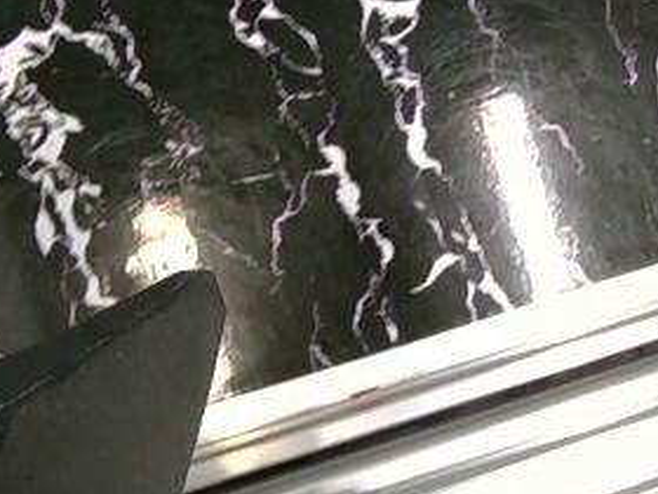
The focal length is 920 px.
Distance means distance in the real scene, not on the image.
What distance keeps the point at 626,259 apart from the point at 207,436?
0.182 m

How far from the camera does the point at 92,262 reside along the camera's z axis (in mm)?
374

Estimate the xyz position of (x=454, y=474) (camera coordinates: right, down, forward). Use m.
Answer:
(0.052, 0.093, 0.379)

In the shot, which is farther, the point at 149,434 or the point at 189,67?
the point at 189,67

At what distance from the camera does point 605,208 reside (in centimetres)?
36.5

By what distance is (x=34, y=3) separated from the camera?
36.7 cm

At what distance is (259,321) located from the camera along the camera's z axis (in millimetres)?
374

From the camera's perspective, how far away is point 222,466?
38.3 centimetres

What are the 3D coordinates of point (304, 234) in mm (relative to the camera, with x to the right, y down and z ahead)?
(-9, -5, 371)

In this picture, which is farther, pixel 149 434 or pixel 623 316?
pixel 623 316

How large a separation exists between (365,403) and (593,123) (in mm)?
147

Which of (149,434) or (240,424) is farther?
(240,424)

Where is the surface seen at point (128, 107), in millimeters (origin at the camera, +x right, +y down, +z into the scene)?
(-76, -54, 369)

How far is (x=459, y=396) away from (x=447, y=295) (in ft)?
0.139

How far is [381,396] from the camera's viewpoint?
1.237ft

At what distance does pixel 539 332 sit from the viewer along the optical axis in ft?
1.218

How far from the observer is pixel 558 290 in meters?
0.369

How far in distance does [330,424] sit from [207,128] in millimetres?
128

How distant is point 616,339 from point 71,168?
0.227 meters

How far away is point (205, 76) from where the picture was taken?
36.7 cm
